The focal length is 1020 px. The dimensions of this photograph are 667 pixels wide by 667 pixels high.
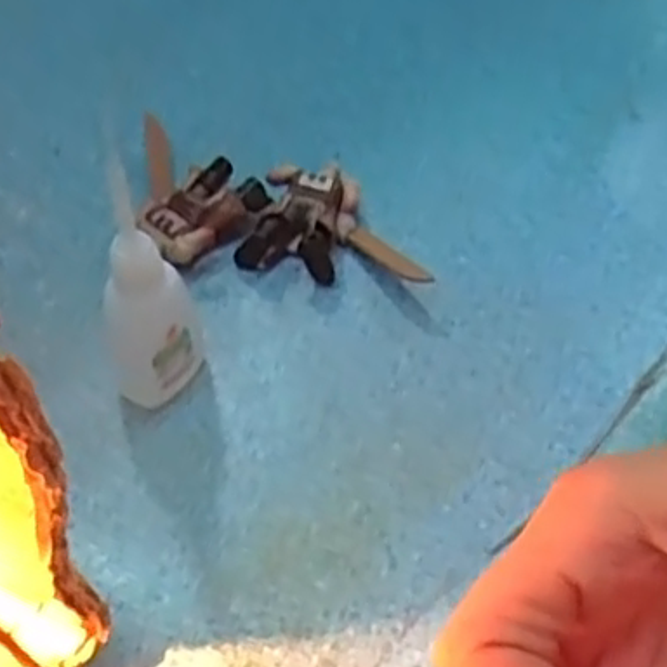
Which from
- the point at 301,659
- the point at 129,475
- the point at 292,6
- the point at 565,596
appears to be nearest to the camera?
the point at 565,596

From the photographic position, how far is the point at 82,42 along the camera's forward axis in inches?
18.61

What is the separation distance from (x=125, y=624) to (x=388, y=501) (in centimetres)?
9.0

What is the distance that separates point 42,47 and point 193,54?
69 millimetres

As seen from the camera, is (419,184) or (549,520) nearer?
(549,520)

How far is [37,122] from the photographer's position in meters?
0.45

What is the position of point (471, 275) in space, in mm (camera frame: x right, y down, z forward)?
(52, -22, 383)

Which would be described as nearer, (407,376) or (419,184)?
(407,376)

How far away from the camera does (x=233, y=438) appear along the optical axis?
342mm

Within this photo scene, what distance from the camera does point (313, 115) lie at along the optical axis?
0.45 metres

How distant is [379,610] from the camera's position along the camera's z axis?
303mm

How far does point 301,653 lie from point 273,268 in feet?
0.51

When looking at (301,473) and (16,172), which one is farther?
(16,172)

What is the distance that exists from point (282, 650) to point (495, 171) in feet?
0.72

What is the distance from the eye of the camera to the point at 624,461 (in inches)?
7.43

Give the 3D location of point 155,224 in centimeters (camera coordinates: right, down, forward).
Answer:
(-6.7, -4.1, 38.6)

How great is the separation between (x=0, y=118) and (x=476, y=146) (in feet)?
0.67

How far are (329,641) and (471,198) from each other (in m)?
0.19

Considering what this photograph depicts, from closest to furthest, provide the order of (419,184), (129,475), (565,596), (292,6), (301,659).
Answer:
(565,596) < (301,659) < (129,475) < (419,184) < (292,6)

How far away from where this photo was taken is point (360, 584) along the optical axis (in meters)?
0.31

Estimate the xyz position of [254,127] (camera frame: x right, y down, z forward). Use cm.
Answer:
(-3.5, -9.0, 44.8)

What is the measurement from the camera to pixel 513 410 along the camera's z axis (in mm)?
348

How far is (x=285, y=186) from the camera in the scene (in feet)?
1.30
